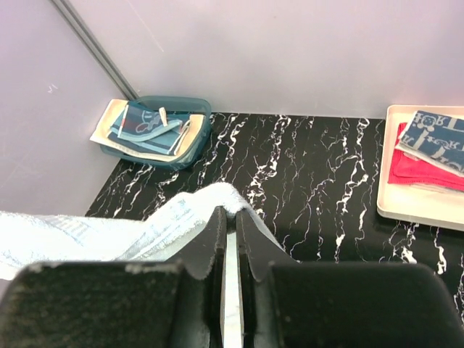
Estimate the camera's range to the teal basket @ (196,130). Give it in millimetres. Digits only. 852
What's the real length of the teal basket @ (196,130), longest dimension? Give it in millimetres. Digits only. 365
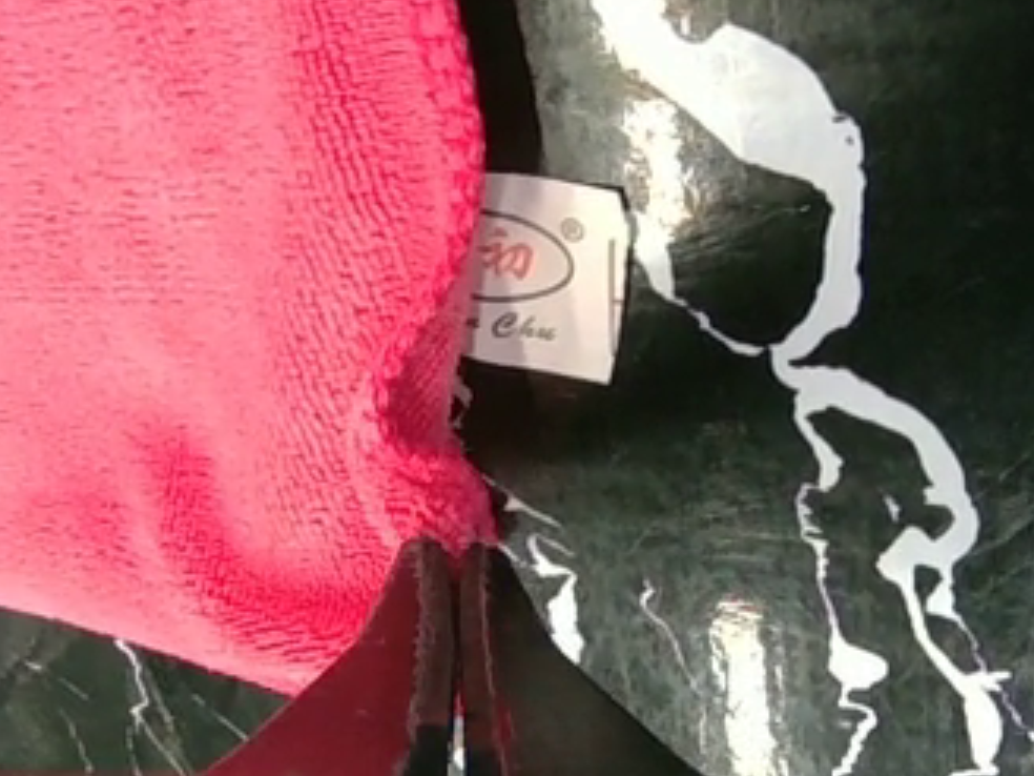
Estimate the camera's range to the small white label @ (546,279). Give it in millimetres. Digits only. 141
